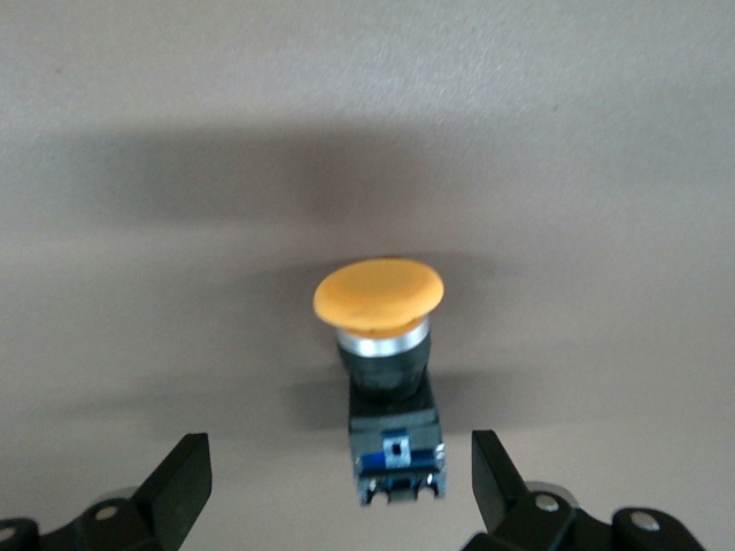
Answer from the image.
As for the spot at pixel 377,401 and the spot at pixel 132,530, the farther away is the spot at pixel 377,401.
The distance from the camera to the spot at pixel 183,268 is 6.1 inches.
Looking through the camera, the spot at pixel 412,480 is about 5.7 inches away.
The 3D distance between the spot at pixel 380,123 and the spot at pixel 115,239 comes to 3.9 inches.
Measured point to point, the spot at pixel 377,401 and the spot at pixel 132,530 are 2.9 inches apart.
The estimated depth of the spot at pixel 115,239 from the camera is 6.0 inches.
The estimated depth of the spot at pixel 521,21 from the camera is 5.2 inches.
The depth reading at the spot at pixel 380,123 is 5.6 inches.
